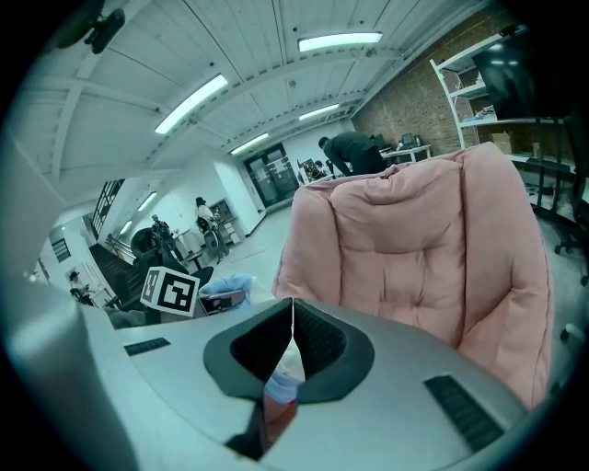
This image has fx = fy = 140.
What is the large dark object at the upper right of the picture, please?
A flat screen
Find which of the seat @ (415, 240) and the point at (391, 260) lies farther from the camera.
The point at (391, 260)
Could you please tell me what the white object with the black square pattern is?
A cube with a fiducial marker
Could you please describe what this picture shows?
A fisheye view from a gripper shows a padded pink chair in a large, bright workspace with a brick wall, shelves and several people in the background.
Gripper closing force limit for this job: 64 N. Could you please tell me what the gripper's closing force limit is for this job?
The closing force limit is 64 N.
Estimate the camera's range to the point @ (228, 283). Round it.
0.3m
